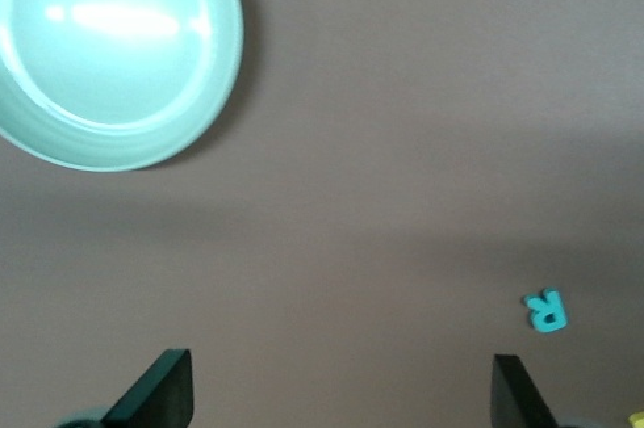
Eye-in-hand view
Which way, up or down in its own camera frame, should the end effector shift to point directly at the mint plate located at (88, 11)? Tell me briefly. Looks like up.
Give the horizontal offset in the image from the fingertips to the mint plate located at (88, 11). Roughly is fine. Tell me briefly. Approximately 19 centimetres to the left.
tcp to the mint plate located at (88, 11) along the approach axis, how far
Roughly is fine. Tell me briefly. Approximately 20 centimetres.
